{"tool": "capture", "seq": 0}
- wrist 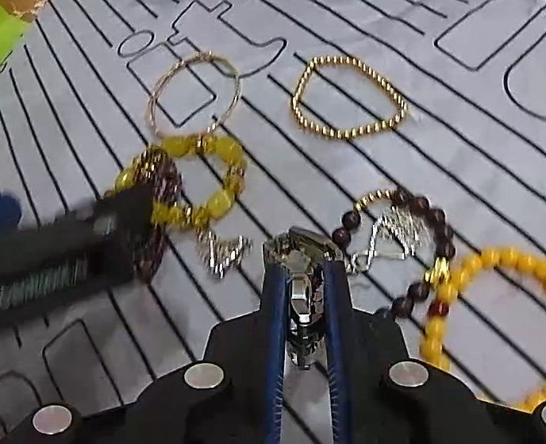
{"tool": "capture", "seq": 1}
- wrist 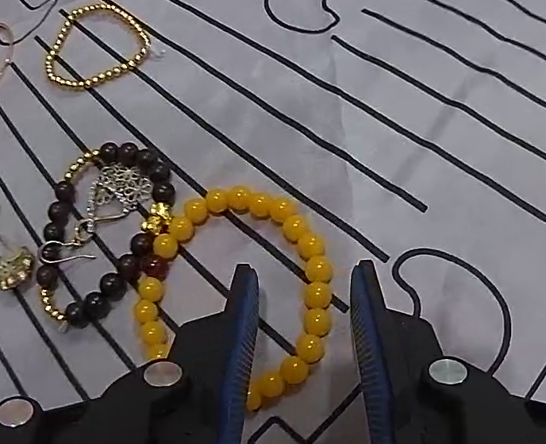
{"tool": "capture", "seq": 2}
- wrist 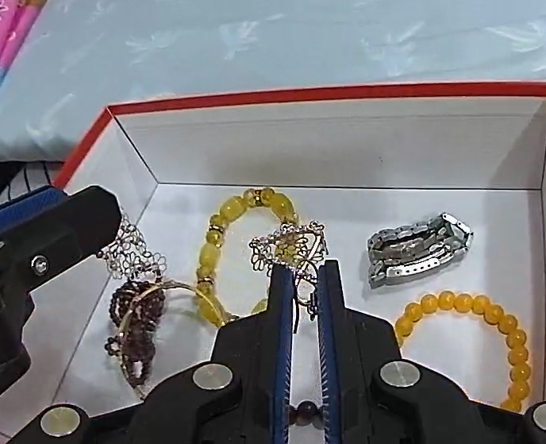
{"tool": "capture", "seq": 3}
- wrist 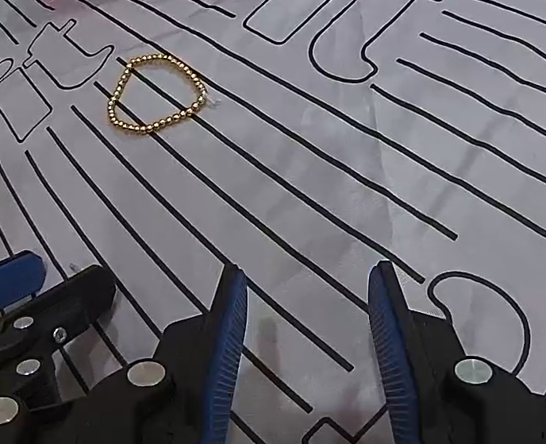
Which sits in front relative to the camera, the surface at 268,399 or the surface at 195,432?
The surface at 195,432
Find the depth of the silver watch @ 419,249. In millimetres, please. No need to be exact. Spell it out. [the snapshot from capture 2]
Two hundred seven millimetres
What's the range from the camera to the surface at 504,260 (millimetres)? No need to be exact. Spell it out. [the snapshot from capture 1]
One hundred twenty-nine millimetres
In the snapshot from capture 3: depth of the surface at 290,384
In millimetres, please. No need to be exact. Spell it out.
One hundred fifty-five millimetres
